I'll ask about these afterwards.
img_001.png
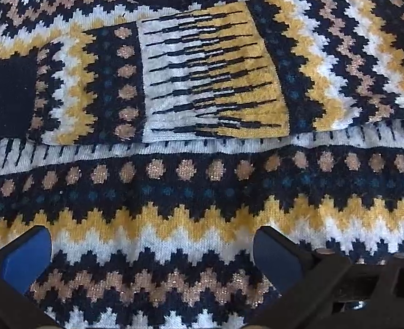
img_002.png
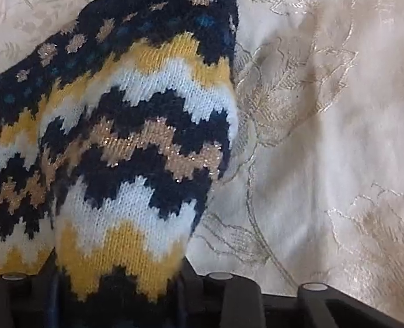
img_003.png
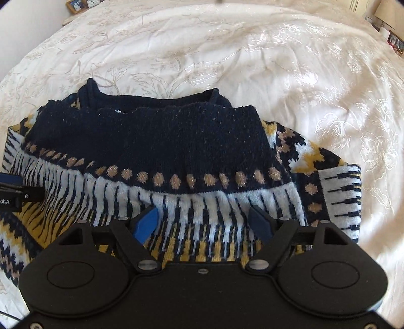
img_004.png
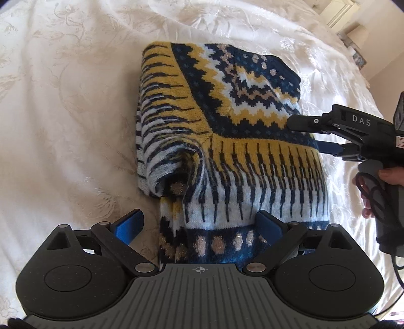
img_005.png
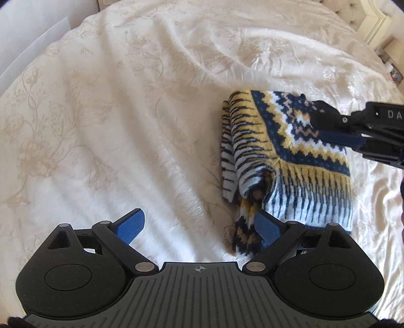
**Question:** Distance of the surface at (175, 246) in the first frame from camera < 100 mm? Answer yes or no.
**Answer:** No

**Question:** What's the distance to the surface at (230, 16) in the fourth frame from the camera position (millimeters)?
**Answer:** 308 mm

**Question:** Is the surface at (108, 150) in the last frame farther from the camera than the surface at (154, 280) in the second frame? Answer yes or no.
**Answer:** Yes

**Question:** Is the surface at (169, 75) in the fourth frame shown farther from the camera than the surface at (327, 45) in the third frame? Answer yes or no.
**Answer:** No

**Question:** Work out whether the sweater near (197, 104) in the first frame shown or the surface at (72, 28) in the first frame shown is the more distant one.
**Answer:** The surface at (72, 28) in the first frame shown

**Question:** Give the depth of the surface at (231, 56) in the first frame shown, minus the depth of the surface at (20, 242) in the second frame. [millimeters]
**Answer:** 72 mm

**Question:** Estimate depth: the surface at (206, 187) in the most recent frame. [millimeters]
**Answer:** 233 mm

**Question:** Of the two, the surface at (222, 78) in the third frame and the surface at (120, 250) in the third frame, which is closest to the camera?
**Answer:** The surface at (120, 250) in the third frame

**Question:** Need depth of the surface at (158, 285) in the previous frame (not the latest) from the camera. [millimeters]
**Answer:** 52 mm

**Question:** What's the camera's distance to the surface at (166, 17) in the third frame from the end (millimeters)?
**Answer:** 361 mm

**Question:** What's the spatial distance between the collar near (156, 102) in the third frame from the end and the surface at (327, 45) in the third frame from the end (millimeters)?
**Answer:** 456 mm

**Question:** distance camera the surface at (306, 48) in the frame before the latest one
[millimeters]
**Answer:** 395 mm

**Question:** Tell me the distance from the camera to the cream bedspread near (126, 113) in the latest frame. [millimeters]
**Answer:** 242 mm

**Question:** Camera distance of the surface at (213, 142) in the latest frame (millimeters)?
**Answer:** 255 mm

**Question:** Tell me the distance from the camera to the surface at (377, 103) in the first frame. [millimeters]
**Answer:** 213 mm

